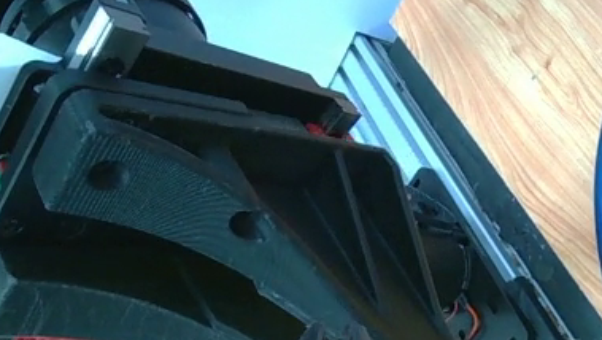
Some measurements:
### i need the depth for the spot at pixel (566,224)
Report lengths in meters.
0.466 meters from the camera.

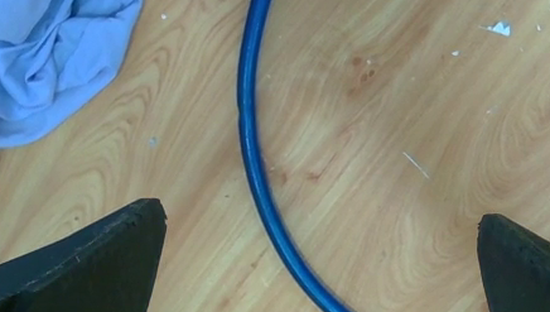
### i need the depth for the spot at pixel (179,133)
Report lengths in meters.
0.371 meters from the camera.

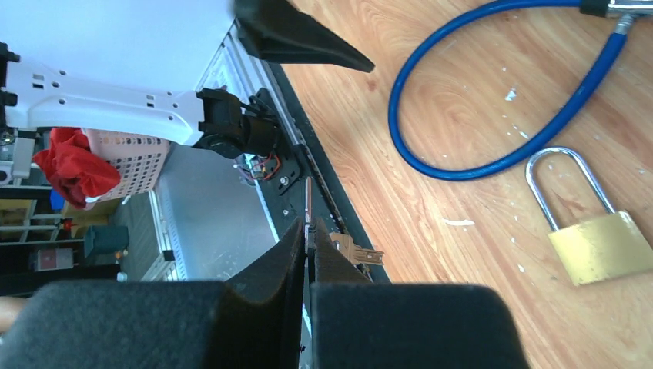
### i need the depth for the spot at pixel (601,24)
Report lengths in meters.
0.278 meters from the camera.

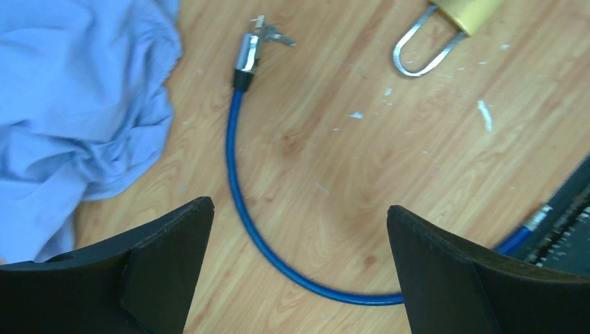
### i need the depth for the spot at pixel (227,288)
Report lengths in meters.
0.392 meters from the camera.

